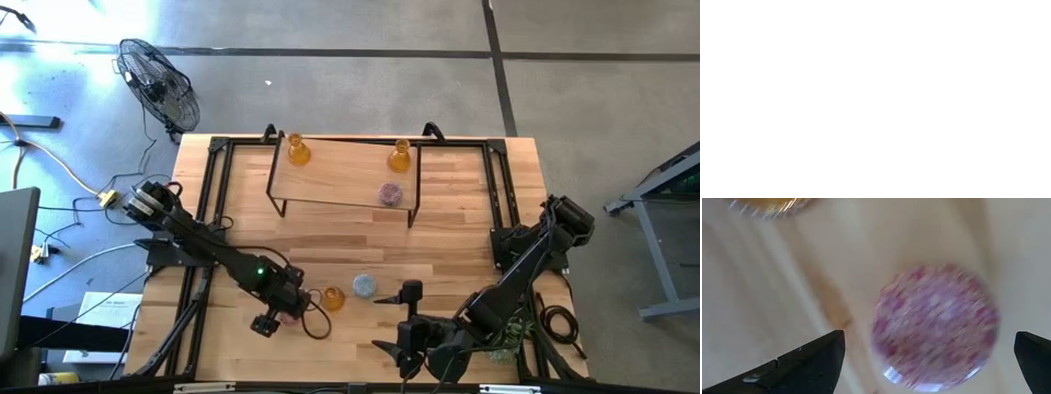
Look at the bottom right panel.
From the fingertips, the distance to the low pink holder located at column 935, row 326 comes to 0.9 centimeters.
